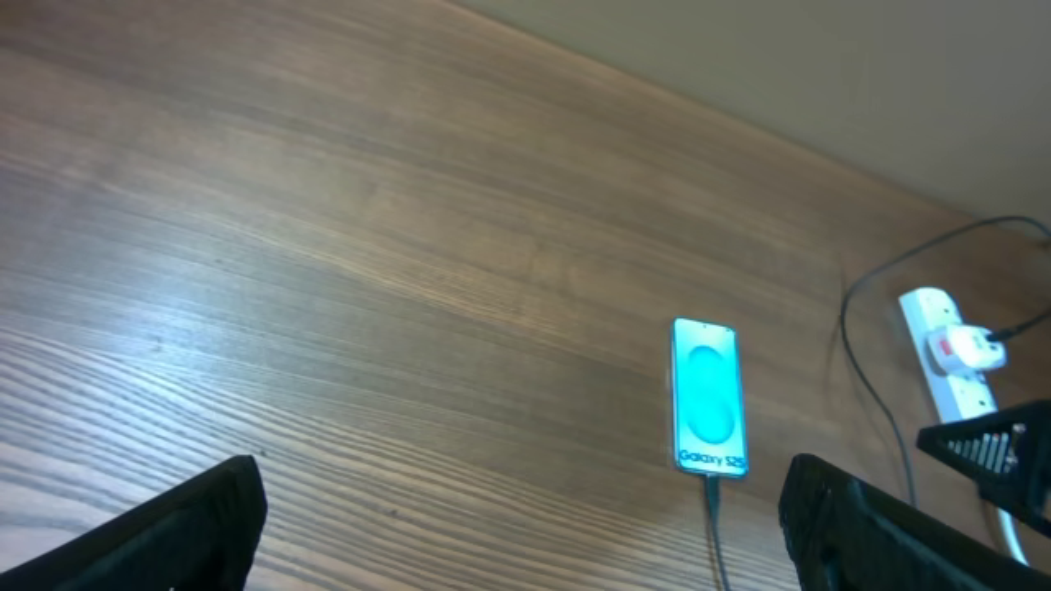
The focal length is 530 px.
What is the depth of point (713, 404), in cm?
49.4
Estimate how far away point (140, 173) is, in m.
0.445
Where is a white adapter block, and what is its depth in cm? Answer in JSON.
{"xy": [961, 393], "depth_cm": 56.2}
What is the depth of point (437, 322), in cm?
46.2
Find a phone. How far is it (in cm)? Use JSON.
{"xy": [710, 450], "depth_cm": 47.3}
